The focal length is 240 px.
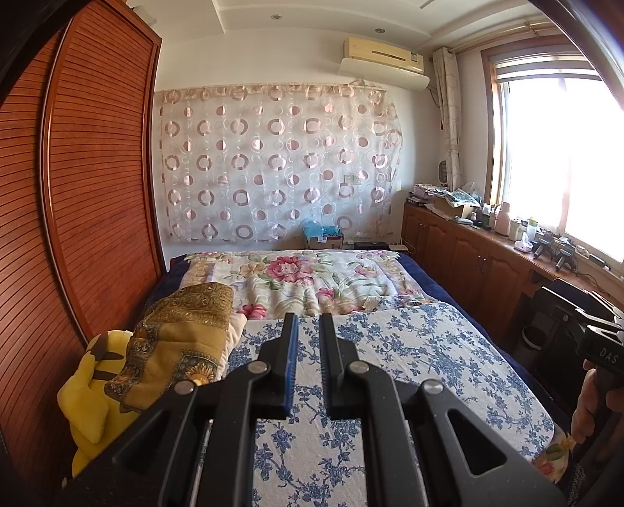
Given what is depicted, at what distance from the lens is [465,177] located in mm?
1777

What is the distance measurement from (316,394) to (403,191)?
2.279 metres

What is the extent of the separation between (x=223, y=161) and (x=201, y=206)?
0.446 meters

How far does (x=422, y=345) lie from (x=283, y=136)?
193.6 cm

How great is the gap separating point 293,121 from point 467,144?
1592mm

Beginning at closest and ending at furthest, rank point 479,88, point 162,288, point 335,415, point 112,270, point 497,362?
point 335,415
point 497,362
point 112,270
point 162,288
point 479,88

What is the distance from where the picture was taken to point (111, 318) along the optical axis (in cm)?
67.1

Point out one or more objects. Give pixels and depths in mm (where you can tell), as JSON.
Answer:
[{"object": "wardrobe", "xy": [97, 203]}, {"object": "golden patterned cloth", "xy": [183, 339], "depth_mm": 350}]

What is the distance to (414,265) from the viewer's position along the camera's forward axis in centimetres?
145.1

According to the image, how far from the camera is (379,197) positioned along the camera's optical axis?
2171 mm

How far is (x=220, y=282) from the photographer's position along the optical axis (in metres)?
1.147

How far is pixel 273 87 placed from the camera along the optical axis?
1.661 meters

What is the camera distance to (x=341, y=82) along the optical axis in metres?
1.722

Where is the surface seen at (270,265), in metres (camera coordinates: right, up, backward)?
(-0.225, -0.036, -1.367)

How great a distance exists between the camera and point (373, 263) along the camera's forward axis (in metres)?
1.459

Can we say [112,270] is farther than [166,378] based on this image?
Yes

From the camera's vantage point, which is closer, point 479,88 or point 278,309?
point 278,309

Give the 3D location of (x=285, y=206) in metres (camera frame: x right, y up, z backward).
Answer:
(-0.216, 0.468, -2.112)
